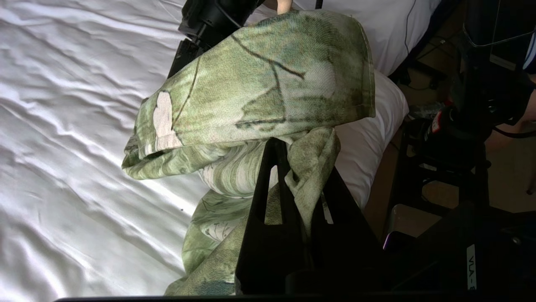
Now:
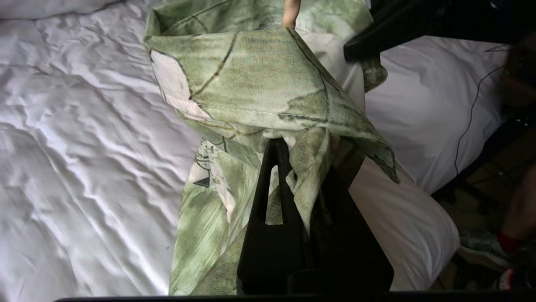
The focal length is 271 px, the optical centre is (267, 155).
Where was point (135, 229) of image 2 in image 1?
[120, 151]
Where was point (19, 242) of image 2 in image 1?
[16, 183]
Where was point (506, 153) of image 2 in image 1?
[450, 23]
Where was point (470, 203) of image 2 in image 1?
[422, 81]
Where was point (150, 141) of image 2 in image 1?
[103, 71]
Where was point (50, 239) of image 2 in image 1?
[44, 175]
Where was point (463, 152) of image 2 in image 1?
[412, 30]
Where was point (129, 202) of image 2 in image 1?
[105, 130]
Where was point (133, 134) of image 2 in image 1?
[83, 67]
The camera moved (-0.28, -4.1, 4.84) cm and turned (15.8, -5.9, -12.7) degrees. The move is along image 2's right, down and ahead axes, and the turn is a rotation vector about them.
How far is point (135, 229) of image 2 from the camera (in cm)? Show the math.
Match in image 1: (120, 151)
Lens distortion: small
Without the rotation = (120, 151) rotated by (-15.8, 5.9, 12.7) degrees = (148, 196)
Shift in y = 196 - 229 = -33 px
Pixels from centre = 196 - 155 = 41 px
Depth = (focal length × move down - pixels from centre × move ahead) / shift = (271 × (-4.1) - 41 × 4.84) / (-33) = (-1111.1 - 198.44) / (-33) = -1309.54 / (-33) = 39.7 cm
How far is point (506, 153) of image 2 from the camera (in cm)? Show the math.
Match in image 1: (450, 23)
Lens distortion: small
Without the rotation = (450, 23) rotated by (-15.8, 5.9, 12.7) degrees = (495, 144)
Shift in x = 495 - 506 = -11 px
Pixels from centre = 495 - 267 = 228 px
Depth = (focal length × move right - pixels from centre × move ahead) / shift = (271 × (-0.28) - 228 × 4.84) / (-11) = (-75.88 - 1103.52) / (-11) = -1179.4 / (-11) = 107.2 cm
